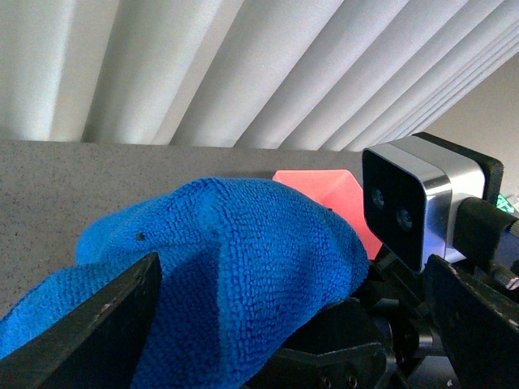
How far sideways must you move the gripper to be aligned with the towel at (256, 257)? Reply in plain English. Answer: Relative to the jaws, the side-to-side position of the towel is 1.0cm to the left.
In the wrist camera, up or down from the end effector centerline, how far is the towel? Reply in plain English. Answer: In the eye-in-hand camera, the up/down gap between the gripper's aim and the towel is 0.3cm up.
